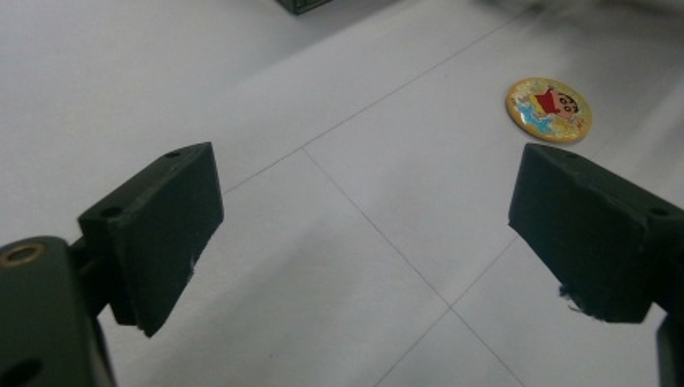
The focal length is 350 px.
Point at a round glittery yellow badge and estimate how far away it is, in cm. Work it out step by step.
Pixel: (549, 110)
Opposite edges: (509, 96), (592, 124)
Size in pixels = √((592 − 509)² + (124 − 96)²) = 88 px
Actual size ≈ 4.3 cm
Depth = focal length × actual size ÷ size in pixels = 350 × 4.3 ÷ 88 = 17.1 cm
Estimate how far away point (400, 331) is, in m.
0.13
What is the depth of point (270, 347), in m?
0.12
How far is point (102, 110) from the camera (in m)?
0.16
